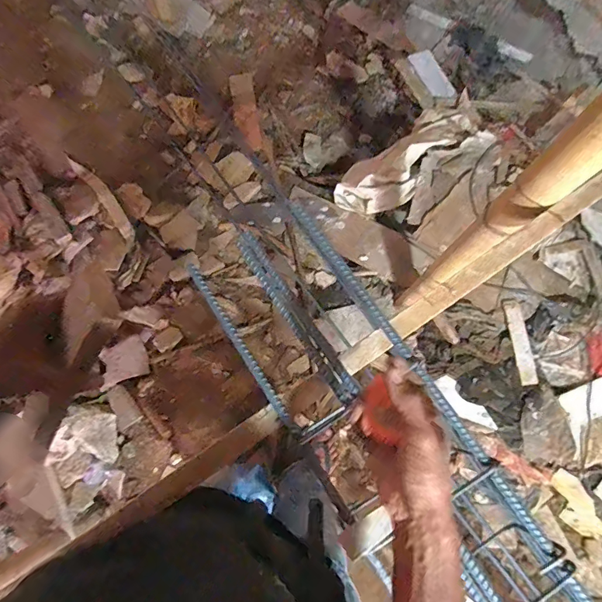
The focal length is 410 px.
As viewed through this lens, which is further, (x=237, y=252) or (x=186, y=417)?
(x=237, y=252)

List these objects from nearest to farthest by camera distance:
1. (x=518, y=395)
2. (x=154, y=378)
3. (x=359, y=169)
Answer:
1. (x=518, y=395)
2. (x=154, y=378)
3. (x=359, y=169)

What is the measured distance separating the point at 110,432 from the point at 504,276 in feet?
4.44

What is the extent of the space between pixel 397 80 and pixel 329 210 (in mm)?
684

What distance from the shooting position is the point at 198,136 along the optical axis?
66.23 inches

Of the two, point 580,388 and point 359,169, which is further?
point 359,169

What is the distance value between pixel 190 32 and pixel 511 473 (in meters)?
2.08

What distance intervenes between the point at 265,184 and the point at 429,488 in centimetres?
144.2

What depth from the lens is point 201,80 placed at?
1.73 metres

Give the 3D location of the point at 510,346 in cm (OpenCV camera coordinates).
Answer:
(65.7, 14.2, 129.8)

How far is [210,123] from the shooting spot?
1682 millimetres

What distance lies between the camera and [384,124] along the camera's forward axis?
1719 mm

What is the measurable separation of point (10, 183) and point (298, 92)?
45.31 inches

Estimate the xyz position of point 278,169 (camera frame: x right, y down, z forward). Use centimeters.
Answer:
(-9.0, -52.5, 164.9)

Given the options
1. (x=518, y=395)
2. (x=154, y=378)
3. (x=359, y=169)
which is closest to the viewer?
(x=518, y=395)

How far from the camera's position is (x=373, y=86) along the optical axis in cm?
173.6

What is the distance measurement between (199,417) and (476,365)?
90.1cm

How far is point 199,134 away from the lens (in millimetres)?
1681

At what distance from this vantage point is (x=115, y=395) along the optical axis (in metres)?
1.37

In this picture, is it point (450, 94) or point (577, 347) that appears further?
point (450, 94)

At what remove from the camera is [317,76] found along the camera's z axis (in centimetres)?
171.8

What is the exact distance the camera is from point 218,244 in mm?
1578

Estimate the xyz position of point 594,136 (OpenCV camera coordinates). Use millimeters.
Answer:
(338, -189, 476)
